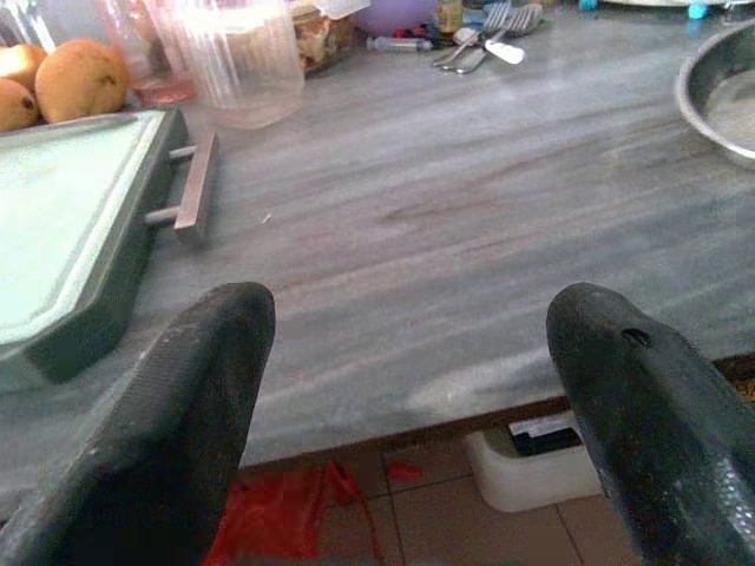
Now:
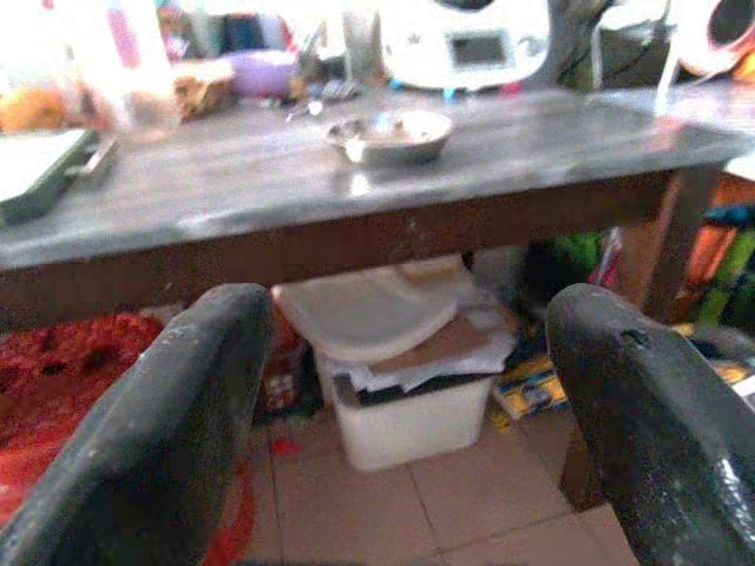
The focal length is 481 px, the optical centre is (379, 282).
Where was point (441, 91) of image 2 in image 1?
[681, 8]
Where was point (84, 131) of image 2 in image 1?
[163, 114]
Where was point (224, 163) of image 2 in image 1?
[411, 178]
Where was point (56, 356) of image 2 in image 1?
hidden
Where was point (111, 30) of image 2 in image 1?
out of view
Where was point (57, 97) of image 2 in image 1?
[116, 50]
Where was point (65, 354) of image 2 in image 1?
hidden
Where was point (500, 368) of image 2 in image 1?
hidden
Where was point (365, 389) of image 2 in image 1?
[525, 433]
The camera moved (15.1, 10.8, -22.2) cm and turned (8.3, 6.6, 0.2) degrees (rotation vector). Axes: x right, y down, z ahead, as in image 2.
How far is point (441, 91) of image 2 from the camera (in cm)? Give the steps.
Same point in image 1: (681, 8)
Lens distortion: small
Corrected for the turn = (681, 8) rotated by (-8.3, -6.6, -0.2) degrees = (592, 106)
Parallax in x = 592 - 441 = 151 px
Pixels from centre = 592 - 379 = 213 px
Depth = (focal length × move right - pixels from centre × move ahead) / parallax = (481 × 15.1 - 213 × (-22.2)) / 151 = (7263.1 - (-4728.6)) / 151 = 11991.7 / 151 = 79.4 cm
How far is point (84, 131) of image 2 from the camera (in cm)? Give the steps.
Same point in image 1: (163, 114)
Lens distortion: small
Corrected for the turn = (163, 114) rotated by (-8.3, -6.6, -0.2) degrees = (102, 182)
Parallax in y = 182 - 131 = 51 px
Pixels from centre = 182 - 282 = -100 px
Depth = (focal length × move down - pixels from centre × move ahead) / parallax = (481 × 10.8 - (-100) × (-22.2)) / 51 = (5194.8 - 2220) / 51 = 2974.8 / 51 = 58.3 cm
